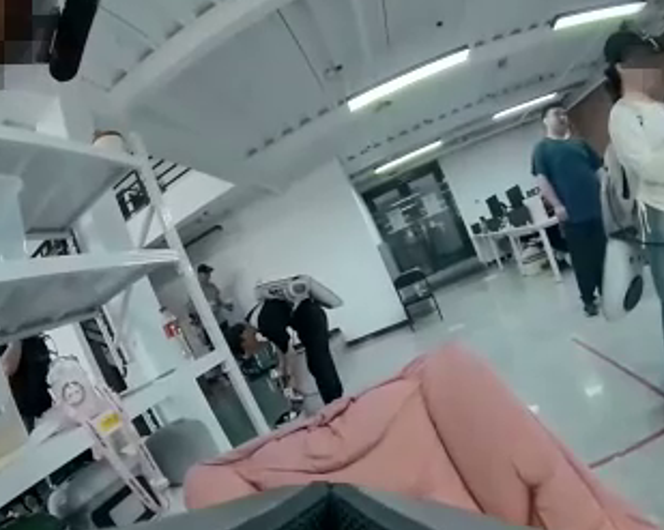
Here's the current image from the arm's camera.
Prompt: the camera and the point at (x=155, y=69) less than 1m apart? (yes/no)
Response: No

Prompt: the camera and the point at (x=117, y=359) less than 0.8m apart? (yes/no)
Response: No

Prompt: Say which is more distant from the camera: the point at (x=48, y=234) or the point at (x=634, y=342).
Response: point at (x=634, y=342)

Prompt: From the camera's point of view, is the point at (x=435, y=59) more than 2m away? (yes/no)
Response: Yes

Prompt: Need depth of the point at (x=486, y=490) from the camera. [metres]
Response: 0.46

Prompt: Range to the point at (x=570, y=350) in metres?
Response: 1.92

